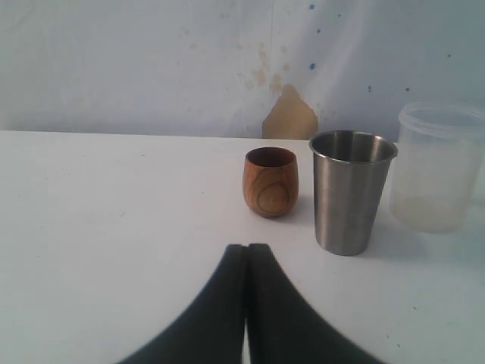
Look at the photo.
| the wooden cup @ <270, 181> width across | 71mm. |
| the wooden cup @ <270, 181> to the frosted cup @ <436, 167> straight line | 189mm. |
